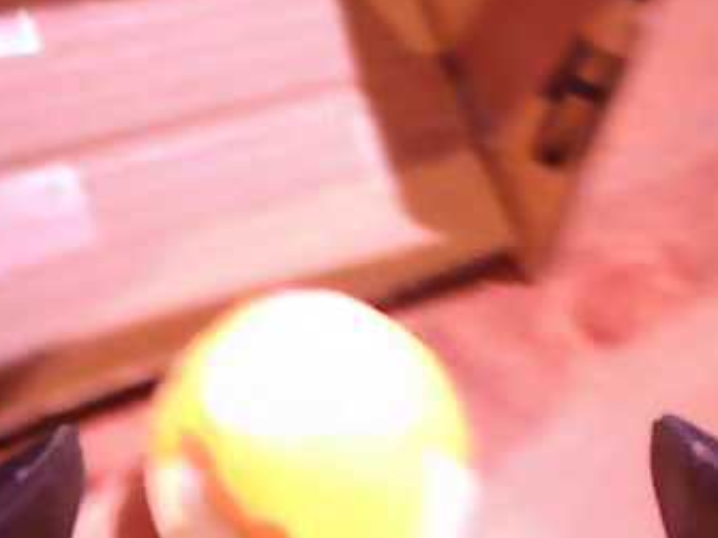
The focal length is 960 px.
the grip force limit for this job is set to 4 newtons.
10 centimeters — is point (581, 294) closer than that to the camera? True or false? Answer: False.
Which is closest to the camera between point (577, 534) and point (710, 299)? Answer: point (577, 534)
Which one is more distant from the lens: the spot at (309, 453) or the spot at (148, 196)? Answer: spot at (148, 196)
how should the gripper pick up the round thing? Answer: center the fingers around it and close gently
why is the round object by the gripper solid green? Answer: it isn't green, it's mostly yellow with white and some orange.
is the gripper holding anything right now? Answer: no, the fingers are open and there's a gap between them and the round object.
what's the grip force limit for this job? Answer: the grip force limit is 4 newtons.
